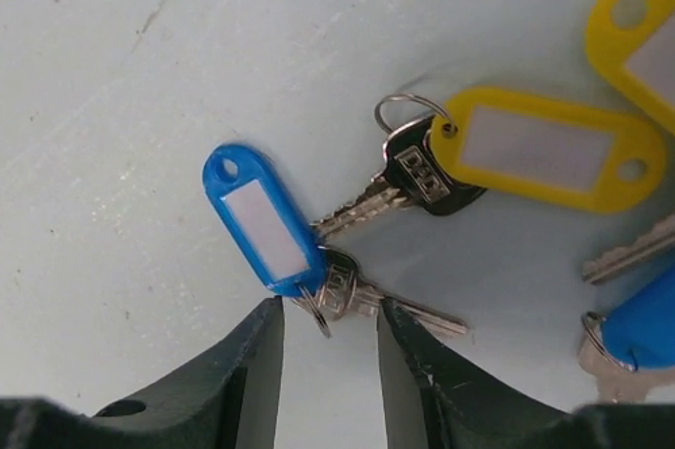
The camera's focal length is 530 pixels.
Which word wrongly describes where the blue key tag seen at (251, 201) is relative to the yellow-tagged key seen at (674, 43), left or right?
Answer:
right
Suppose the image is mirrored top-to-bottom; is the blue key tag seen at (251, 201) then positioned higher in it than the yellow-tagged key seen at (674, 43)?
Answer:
yes
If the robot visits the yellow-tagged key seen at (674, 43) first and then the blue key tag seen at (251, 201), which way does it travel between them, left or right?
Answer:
left
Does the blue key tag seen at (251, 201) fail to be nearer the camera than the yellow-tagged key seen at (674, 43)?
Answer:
yes
